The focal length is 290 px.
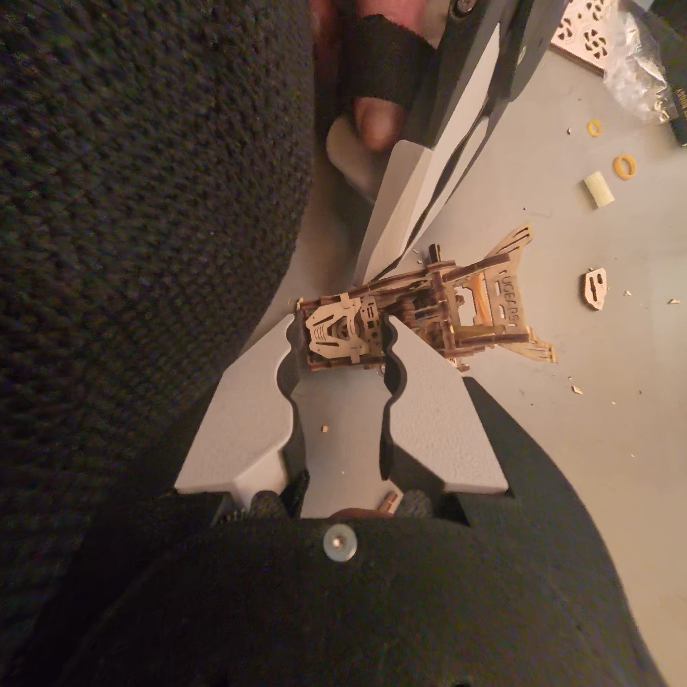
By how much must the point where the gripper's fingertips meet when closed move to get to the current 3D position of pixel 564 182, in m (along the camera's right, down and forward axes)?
(0.169, -0.109, 0.069)

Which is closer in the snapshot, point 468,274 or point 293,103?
point 293,103

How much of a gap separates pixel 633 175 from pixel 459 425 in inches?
12.31

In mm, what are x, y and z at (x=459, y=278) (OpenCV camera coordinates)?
(53, -30, 131)

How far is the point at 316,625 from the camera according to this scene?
0.134 feet

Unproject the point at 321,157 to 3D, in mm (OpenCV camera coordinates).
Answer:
(-13, -113, 175)

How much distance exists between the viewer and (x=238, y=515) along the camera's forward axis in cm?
6.5

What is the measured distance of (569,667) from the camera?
0.123 feet

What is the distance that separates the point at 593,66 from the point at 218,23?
0.333 metres

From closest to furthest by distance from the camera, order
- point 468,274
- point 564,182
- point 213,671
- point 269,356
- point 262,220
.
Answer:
point 213,671
point 262,220
point 269,356
point 468,274
point 564,182

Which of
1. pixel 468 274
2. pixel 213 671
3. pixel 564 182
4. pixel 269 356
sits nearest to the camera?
pixel 213 671

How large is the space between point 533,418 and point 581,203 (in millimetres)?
171

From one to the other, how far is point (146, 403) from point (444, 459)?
70 mm

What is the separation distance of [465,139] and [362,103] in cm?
5.2

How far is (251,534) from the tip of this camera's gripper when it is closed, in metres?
0.114

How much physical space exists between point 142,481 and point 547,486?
0.287 ft

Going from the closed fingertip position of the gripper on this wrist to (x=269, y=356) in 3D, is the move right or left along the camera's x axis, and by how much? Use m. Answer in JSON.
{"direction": "left", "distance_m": 0.026}

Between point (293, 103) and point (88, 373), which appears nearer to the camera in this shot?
point (88, 373)

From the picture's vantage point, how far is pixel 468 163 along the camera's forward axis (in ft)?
0.510

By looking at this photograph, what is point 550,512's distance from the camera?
5.8 centimetres

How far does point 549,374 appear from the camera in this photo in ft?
0.670

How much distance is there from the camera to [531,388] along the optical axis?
0.200 metres

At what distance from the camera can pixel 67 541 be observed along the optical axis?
56mm

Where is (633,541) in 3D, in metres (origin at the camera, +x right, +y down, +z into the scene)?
(0.212, 0.144, 0.210)

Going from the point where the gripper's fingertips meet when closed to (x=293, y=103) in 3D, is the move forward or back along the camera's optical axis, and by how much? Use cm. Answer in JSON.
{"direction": "back", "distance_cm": 7.4}

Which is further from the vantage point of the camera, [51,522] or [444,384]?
[444,384]

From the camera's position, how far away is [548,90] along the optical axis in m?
0.224
